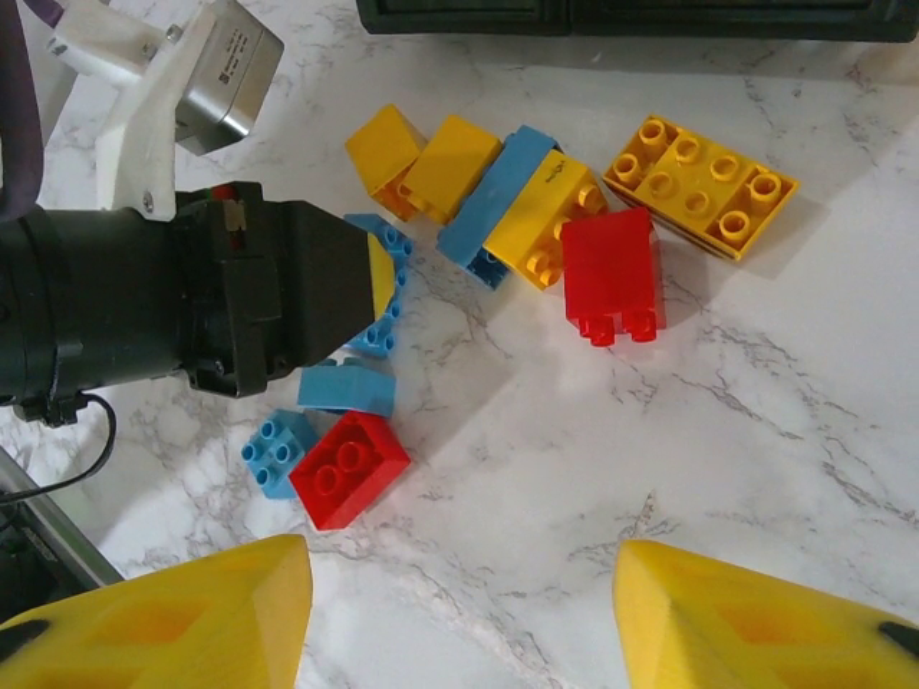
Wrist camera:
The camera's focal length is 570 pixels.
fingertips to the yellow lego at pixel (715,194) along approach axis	14 cm
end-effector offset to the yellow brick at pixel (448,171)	1 cm to the left, 4 cm up and 19 cm forward
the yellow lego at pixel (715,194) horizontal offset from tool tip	9 cm to the right
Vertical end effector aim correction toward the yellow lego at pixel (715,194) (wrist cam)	up
